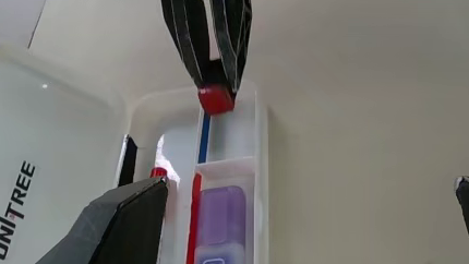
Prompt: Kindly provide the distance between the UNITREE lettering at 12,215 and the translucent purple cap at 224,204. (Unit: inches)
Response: 4.2 inches.

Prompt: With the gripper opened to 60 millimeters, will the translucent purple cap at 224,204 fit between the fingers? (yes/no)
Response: Yes.

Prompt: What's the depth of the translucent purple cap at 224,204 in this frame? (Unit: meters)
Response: 0.238 meters.

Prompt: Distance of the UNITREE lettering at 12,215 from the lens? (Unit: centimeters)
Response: 21.4 centimeters.

